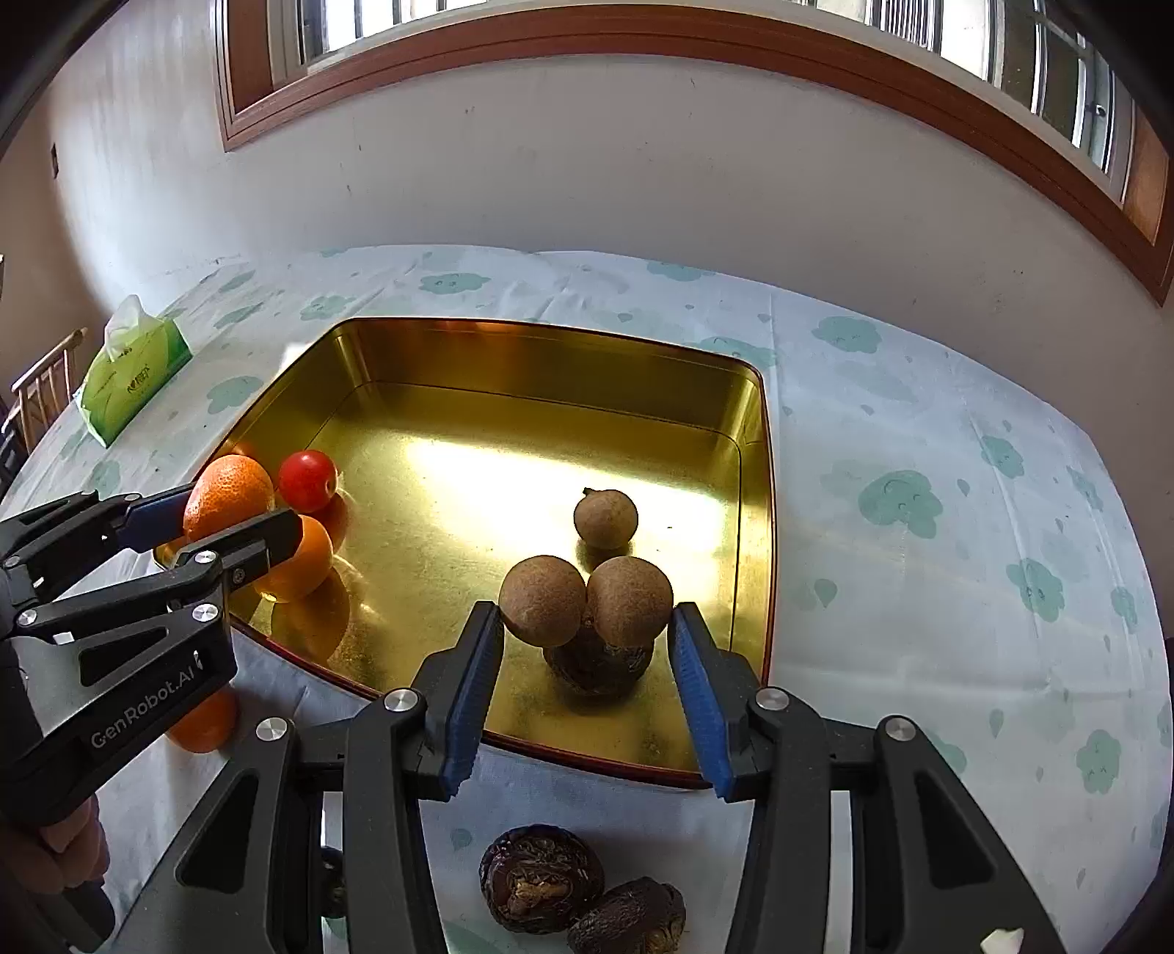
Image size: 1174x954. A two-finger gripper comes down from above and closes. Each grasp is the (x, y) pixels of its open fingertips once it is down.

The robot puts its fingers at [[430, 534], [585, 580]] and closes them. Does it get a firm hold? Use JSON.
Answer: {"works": false, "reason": "misses"}

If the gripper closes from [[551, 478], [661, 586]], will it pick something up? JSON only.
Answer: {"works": true}

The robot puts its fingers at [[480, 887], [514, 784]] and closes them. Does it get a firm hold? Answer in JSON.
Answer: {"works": false, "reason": "misses"}

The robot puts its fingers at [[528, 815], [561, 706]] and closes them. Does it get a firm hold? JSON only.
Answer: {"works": true}

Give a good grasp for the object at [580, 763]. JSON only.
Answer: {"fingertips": [[586, 813], [606, 731]]}

